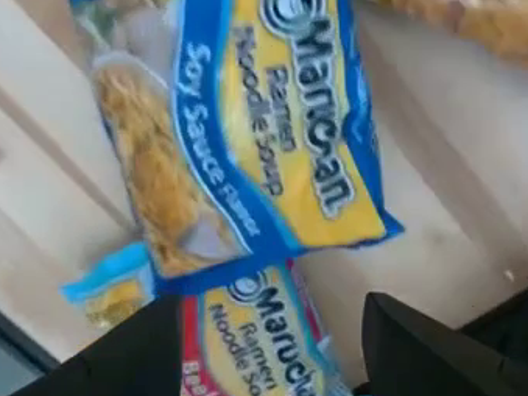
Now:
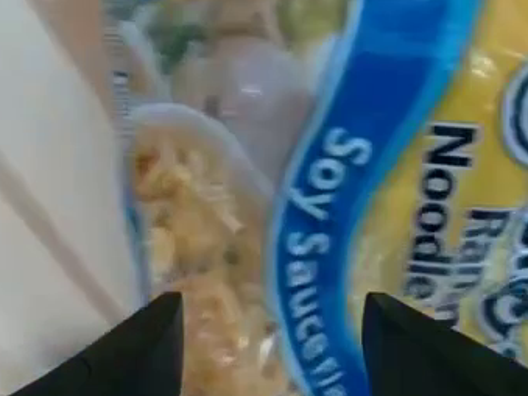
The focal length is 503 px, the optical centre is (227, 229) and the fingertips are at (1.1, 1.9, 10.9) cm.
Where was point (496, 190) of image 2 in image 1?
[274, 56]
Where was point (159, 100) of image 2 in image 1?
[104, 53]
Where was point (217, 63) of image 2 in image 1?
[127, 24]
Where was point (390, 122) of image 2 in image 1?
[213, 32]
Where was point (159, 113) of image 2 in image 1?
[105, 60]
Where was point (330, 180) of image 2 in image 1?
[195, 73]
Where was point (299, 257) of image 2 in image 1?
[192, 121]
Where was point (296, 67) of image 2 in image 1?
[164, 16]
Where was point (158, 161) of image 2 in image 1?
[111, 88]
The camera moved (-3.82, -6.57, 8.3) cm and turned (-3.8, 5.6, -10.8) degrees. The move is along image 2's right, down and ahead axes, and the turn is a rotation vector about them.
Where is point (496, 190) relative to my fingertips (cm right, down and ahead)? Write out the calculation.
Match in image 1: (274, 56)
Lens distortion: small
With the camera's turn undone = (274, 56) rotated by (3.8, -5.6, 10.8) degrees = (261, 27)
Disparity in x = 261 − 496 = -235 px
Pixels from centre = 261 − 227 = 34 px
Depth = (focal length × move right − pixels from centre × move ahead) / disparity = (503 × (-3.82) − 34 × 8.3) / (-235) = (-1921.46 − 282.2) / (-235) = -2203.66 / (-235) = 9.4 cm
Right of the camera = (x − centre x) × depth / focal length = (496 − 227) × 9.4 / 503 = 5.0 cm
Down from the camera = (y − centre y) × depth / focal length = (190 − 229) × 9.4 / 503 = -0.7 cm
From the fingertips = (right, down, depth) − fingertips = (5.0, -0.7, 9.4) − (1.1, 1.9, 10.9) = (3.9, -2.6, -1.5) cm
Between the fingers? no
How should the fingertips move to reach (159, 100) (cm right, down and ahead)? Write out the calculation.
Match in image 1: (104, 53)
Lens distortion: small
With the camera's turn undone = (104, 53) rotated by (3.8, -5.6, 10.8) degrees = (87, -17)
Disparity in y = -17 − 100 = -117 px
Pixels from centre = -17 − 229 = -246 px
Depth = (focal length × move down − pixels from centre × move ahead) / disparity = (503 × (-6.57) − (-246) × 8.3) / (-117) = (-3304.71 − (-2041.8)) / (-117) = -1262.91 / (-117) = 10.8 cm
Right of the camera = (x − centre x) × depth / focal length = (159 − 227) × 10.8 / 503 = -1.5 cm
Down from the camera = (y − centre y) × depth / focal length = (100 − 229) × 10.8 / 503 = -2.8 cm
From the fingertips = (right, down, depth) − fingertips = (-1.5, -2.8, 10.8) − (1.1, 1.9, 10.9) = (-2.6, -4.7, -0.1) cm
Between the fingers? no
